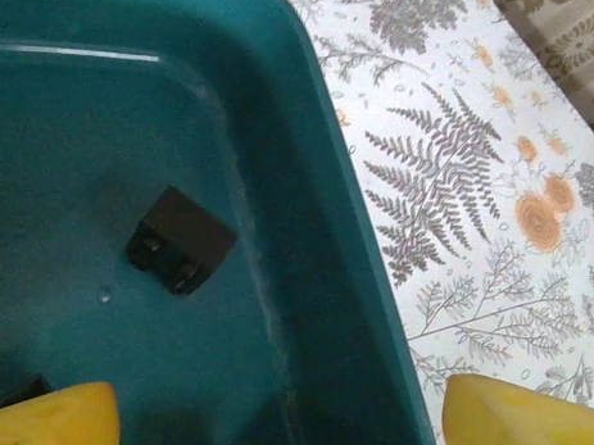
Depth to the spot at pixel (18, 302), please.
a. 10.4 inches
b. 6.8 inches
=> b
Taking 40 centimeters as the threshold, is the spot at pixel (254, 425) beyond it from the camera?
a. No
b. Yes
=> a
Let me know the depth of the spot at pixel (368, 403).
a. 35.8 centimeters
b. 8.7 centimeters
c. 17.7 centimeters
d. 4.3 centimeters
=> c
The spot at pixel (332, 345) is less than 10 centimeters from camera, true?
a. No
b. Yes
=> a
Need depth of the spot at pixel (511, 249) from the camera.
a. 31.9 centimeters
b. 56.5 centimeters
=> a
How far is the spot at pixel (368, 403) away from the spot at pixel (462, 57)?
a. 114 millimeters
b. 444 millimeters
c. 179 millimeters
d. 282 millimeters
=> d
